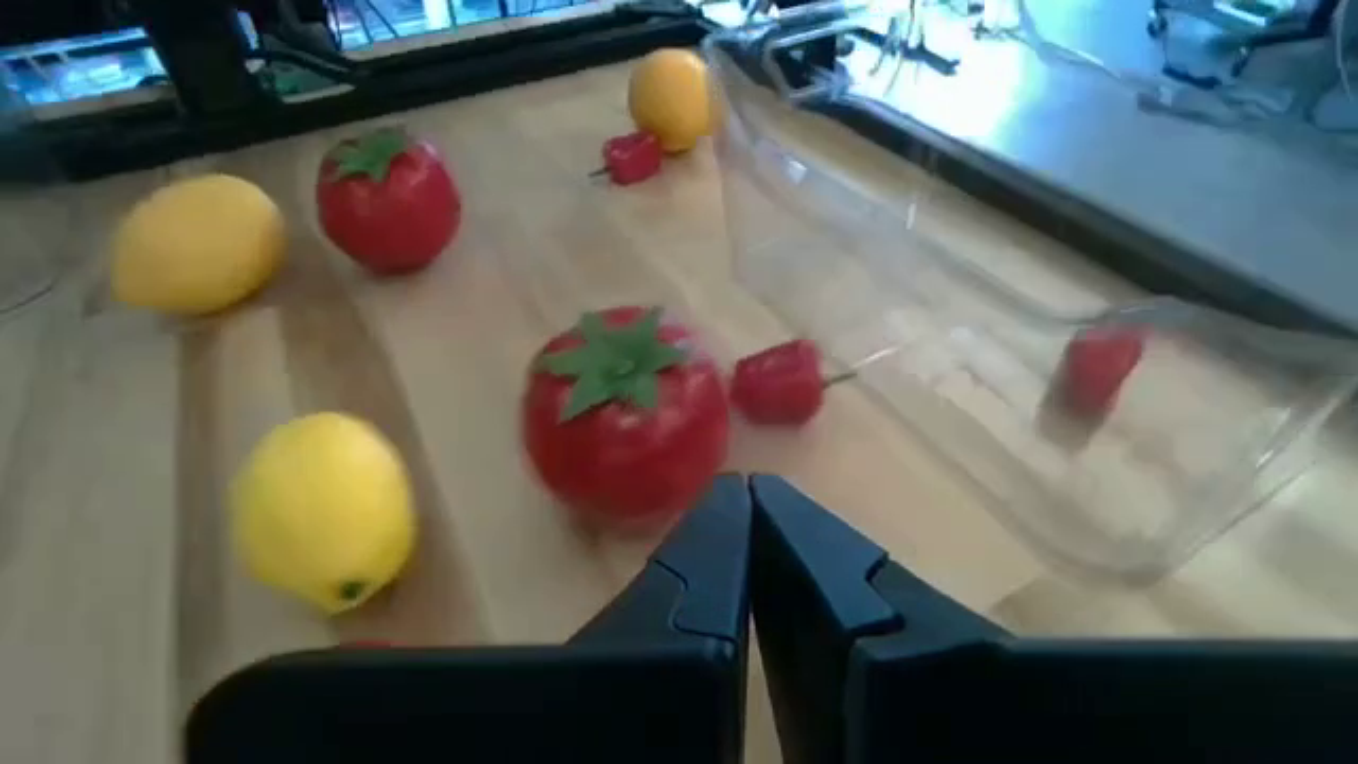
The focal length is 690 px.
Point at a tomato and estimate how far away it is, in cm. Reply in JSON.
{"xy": [389, 202], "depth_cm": 32.1}
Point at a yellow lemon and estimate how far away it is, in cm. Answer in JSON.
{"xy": [667, 85], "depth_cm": 42.5}
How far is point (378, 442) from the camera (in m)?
0.224
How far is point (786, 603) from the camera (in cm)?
7.9
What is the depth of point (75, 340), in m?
0.328
